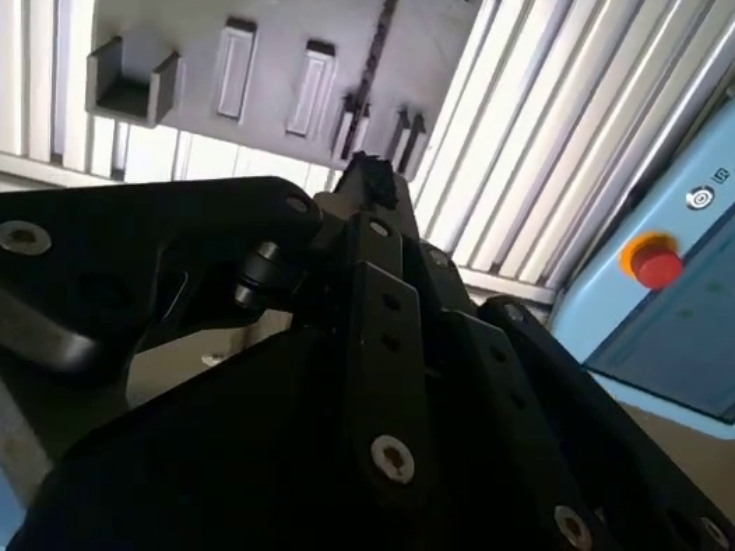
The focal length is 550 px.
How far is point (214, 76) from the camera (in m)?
0.321
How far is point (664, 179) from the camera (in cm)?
35.0
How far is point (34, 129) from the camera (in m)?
0.352
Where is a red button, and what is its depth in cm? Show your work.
Pixel: (657, 265)
Endpoints: (639, 282), (671, 250)
Size in the image = sqrt((671 - 639)**2 + (282 - 250)**2) = 45 px
True size ~ 2.8 cm
Distance = focal length * true size / size in the image = 550 * 2.8 / 45 = 34.2 cm
